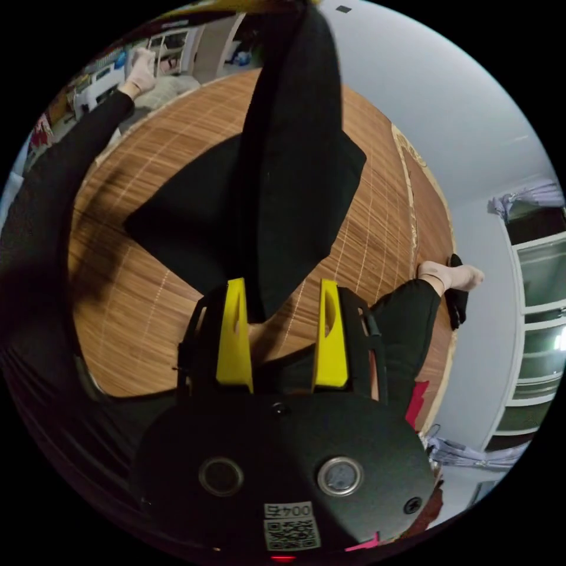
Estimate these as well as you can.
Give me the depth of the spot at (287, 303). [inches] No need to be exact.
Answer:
approx. 11 inches
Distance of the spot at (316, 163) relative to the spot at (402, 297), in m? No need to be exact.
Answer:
approx. 0.39 metres
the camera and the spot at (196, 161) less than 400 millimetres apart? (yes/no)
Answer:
yes
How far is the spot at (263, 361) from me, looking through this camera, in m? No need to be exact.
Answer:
approx. 0.26 metres
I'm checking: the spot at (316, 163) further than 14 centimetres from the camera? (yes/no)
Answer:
yes
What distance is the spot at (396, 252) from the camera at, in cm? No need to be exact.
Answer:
approx. 44 centimetres
